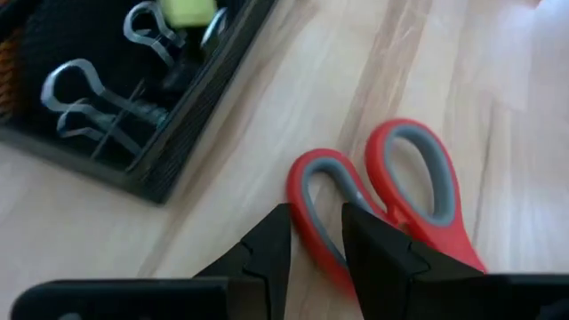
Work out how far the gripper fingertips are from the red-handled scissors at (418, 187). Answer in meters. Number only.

0.040

